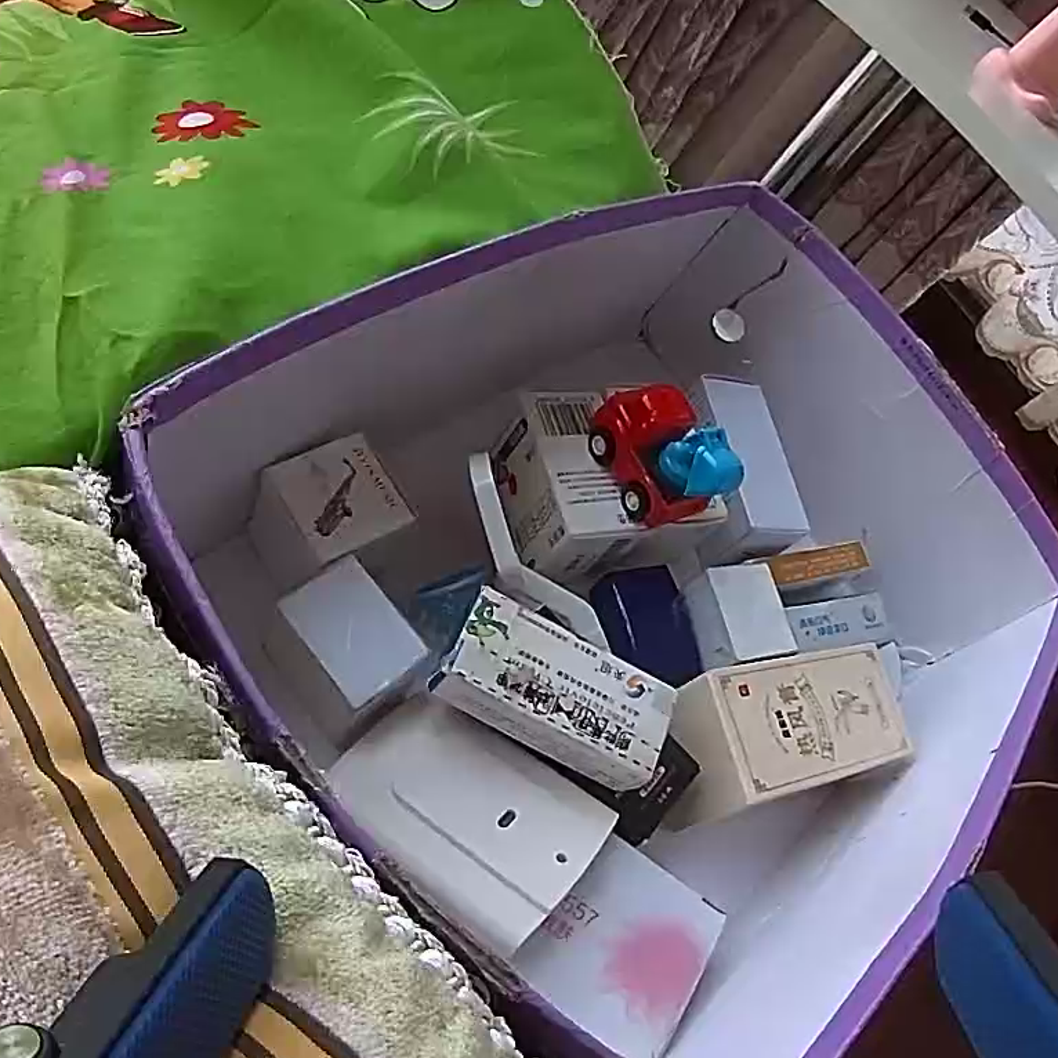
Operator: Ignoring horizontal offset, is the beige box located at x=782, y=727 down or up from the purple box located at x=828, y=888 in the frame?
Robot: Up.
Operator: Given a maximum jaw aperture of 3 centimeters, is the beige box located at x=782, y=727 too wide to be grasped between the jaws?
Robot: Yep.
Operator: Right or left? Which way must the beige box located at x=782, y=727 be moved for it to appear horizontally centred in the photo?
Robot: Left.
